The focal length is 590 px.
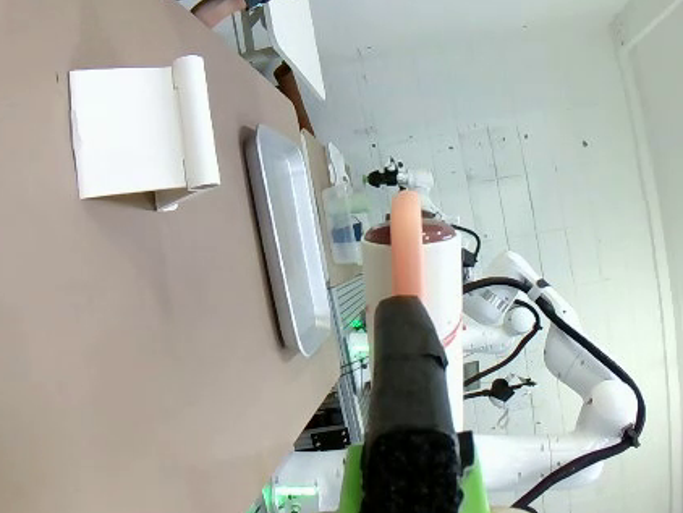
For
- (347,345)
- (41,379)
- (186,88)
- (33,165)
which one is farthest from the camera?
(347,345)

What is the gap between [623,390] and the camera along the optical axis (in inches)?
39.08

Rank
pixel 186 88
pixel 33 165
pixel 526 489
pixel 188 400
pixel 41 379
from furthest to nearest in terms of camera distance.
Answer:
pixel 526 489, pixel 188 400, pixel 186 88, pixel 33 165, pixel 41 379

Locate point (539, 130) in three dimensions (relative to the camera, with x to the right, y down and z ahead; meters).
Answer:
(1.295, -0.842, 3.668)

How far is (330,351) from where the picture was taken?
1.178 m

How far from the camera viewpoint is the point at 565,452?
3.216ft

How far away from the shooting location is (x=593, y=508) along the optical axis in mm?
3737

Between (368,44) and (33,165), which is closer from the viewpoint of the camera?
(33,165)

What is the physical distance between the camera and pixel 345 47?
3.876 m

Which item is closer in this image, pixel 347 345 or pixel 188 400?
pixel 188 400

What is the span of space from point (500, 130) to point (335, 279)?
2003 mm

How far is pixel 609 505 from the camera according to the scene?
3.704 metres

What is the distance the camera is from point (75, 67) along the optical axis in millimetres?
418

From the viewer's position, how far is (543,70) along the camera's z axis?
11.890 ft

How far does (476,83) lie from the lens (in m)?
3.734

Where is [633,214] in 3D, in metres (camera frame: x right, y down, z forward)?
(1.920, -0.296, 3.552)

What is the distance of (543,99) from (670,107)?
0.911 metres

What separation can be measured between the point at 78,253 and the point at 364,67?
371.8cm

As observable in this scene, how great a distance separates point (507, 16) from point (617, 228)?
61.17 inches

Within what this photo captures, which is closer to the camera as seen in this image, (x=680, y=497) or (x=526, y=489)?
(x=526, y=489)

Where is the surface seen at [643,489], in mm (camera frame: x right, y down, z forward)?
(2175, 1666, 3625)

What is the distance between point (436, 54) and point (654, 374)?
263.1cm

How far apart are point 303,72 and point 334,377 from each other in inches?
31.36
